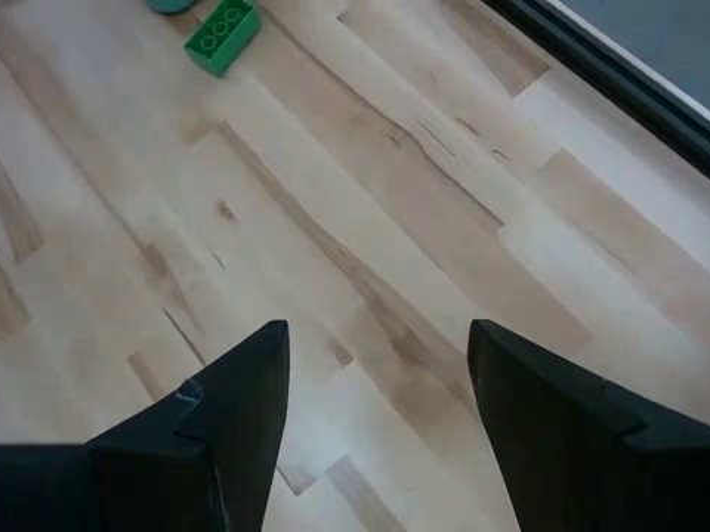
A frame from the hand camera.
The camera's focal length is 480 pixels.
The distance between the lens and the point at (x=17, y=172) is 41 cm.
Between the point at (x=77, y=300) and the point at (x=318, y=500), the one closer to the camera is the point at (x=318, y=500).
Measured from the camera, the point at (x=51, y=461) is 3 cm away.
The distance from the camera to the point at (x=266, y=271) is 36 cm.
